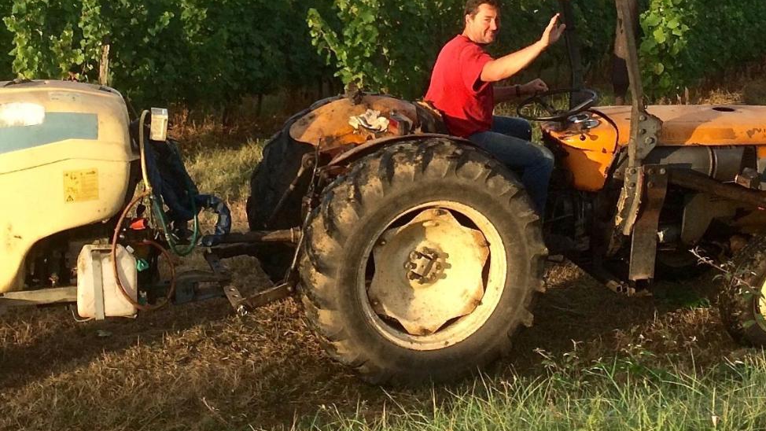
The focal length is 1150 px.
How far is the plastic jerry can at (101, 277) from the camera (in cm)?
448.8
